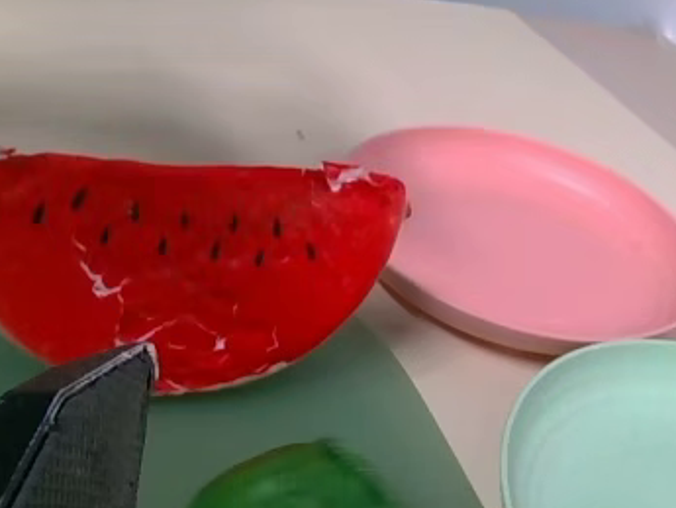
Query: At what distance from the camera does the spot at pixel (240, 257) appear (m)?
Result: 0.26 m
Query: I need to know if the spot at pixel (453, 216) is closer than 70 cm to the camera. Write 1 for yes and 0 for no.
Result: 1
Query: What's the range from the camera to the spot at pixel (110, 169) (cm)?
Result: 25 cm
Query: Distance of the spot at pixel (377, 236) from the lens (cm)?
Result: 28 cm
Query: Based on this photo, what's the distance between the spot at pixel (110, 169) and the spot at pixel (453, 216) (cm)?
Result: 22 cm
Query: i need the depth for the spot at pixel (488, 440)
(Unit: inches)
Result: 11 in
